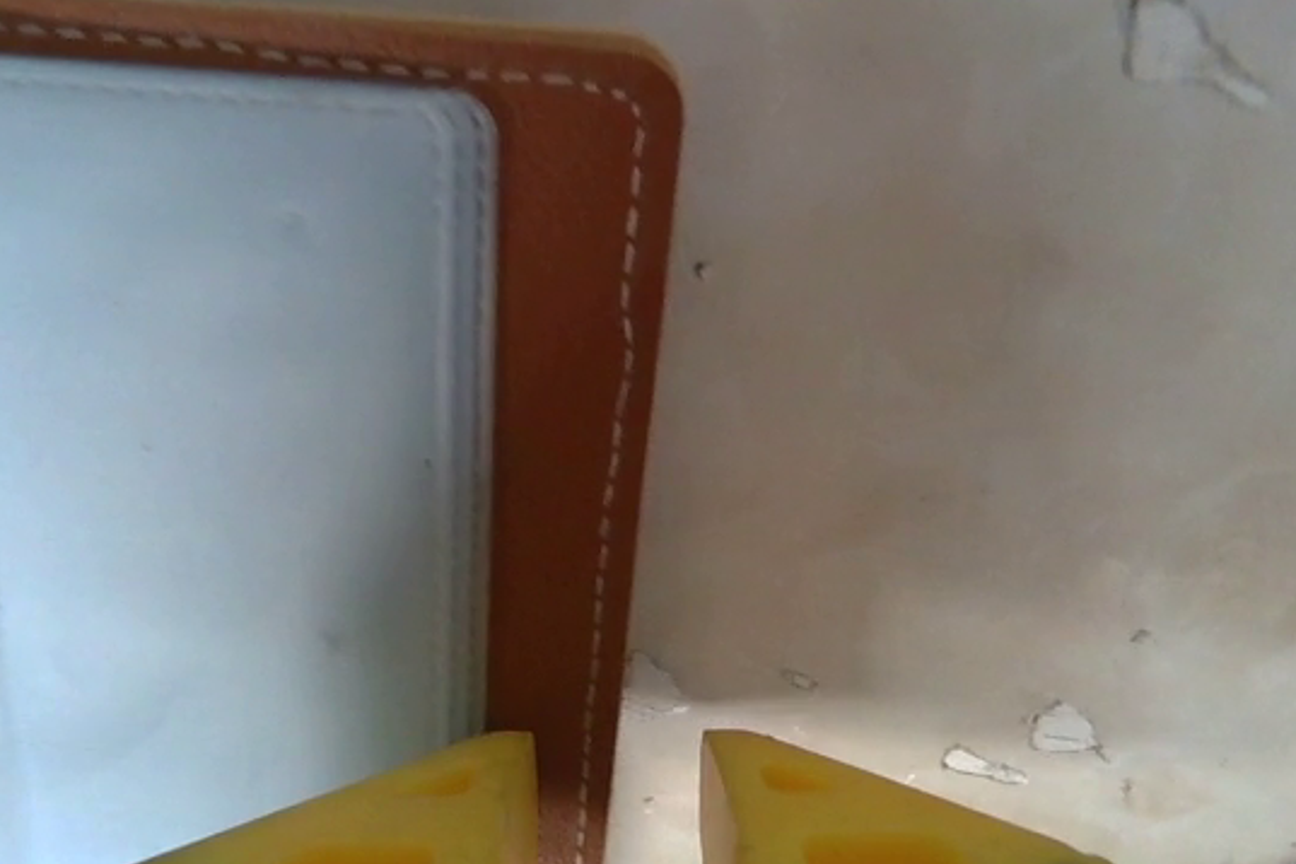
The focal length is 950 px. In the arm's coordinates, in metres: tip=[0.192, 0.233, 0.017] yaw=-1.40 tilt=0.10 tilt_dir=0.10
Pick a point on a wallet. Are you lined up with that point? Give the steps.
Wallet: at (254, 312)
Spot straight below the gripper: (620, 725)
Offset right in the picture ≈ -0.032 m
Offset up in the picture ≈ 0.045 m
Picture right, in the arm's axes = (cos(yaw), sin(yaw)) = (cos(-1.40), sin(-1.40)) = (0.170, -0.985)
Picture up, in the arm's axes = (-sin(yaw), cos(yaw)) = (0.985, 0.170)
Move = offset right × picture right + offset up × picture up = -0.032 × (0.170, -0.985) + 0.045 × (0.985, 0.170) = (0.039, 0.039) m
Goal = tip + move = (0.192, 0.233) + (0.039, 0.039) = (0.231, 0.272) m
Length of the move = √(0.039² + 0.039²) = 0.055 m
Lined up (within 0.02 m)? 0.055 ≥ 0.02, so no
